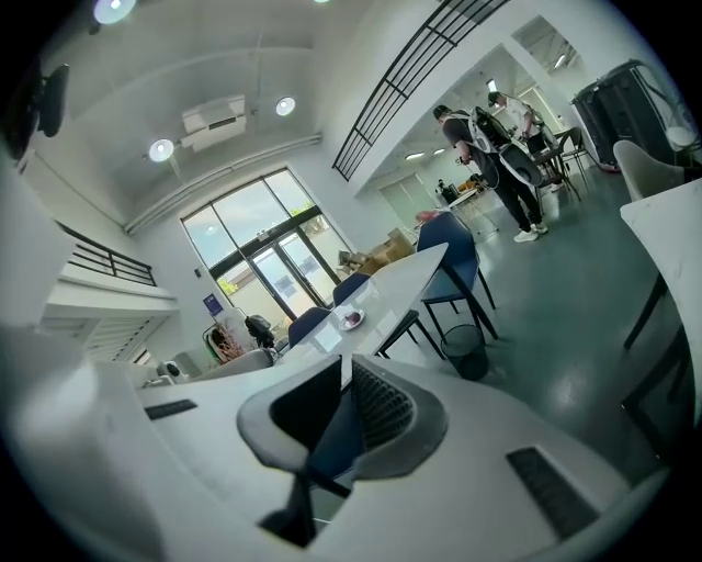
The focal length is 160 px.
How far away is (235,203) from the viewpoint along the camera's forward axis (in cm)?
394.3

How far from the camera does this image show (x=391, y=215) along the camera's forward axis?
221.22 inches

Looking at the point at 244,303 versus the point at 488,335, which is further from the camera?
the point at 244,303

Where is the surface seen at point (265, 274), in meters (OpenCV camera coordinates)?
(-2.151, -0.072, 4.037)

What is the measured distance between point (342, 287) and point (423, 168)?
795.0 centimetres

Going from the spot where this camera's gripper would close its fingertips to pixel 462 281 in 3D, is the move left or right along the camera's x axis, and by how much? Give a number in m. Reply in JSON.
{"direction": "right", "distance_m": 0.607}

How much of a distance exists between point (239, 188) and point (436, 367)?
5874 mm

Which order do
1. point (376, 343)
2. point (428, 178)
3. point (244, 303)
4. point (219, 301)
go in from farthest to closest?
1. point (428, 178)
2. point (244, 303)
3. point (219, 301)
4. point (376, 343)

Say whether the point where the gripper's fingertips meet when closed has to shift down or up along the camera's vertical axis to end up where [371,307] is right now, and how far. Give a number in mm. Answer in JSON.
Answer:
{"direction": "down", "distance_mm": 82}

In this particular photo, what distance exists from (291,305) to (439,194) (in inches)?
299.32

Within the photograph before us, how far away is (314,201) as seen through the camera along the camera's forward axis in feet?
15.90

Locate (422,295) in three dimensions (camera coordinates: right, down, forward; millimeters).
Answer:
(529, 129, 1115)

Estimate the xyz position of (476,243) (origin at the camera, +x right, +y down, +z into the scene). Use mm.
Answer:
(1895, -513, 2064)

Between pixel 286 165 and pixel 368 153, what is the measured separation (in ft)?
8.74

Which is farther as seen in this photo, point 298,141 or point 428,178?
point 428,178

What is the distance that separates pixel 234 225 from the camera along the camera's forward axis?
3.86m

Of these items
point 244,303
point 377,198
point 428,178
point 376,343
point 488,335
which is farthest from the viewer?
point 428,178

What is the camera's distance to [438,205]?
6.90m

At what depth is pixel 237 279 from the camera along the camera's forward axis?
12.324 ft

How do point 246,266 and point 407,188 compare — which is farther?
point 407,188

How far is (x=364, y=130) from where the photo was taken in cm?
349.3

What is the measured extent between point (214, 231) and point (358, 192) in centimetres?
439.9

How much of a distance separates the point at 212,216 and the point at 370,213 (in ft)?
15.69

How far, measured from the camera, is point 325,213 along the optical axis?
188.62 inches

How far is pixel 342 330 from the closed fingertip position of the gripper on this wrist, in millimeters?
628

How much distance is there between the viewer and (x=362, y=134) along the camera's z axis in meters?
3.61

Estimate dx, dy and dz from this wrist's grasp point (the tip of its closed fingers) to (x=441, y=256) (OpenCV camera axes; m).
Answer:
(0.425, -0.150, 0.578)
